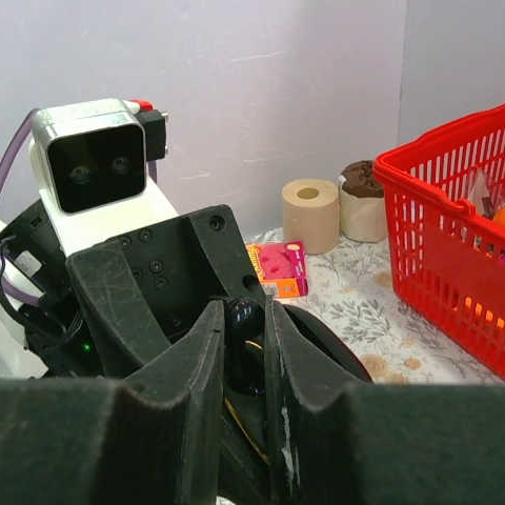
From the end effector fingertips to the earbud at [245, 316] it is 15 mm.
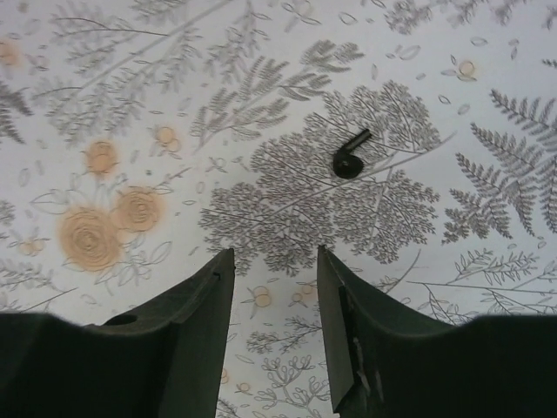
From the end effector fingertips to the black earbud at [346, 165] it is 75 mm.
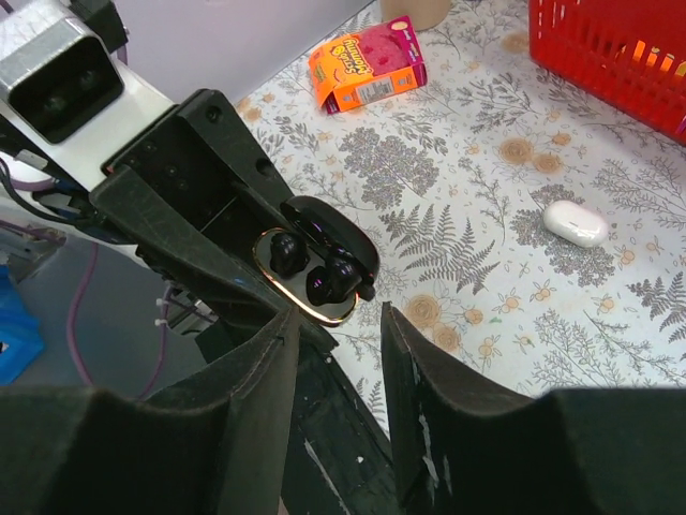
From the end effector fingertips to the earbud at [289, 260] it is 44 mm.
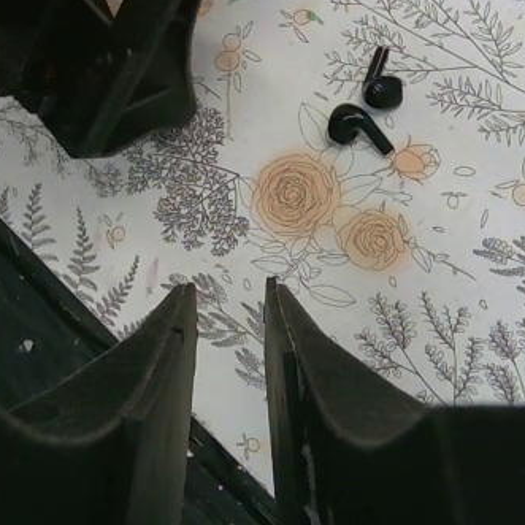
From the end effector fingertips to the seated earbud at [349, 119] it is 149 mm.
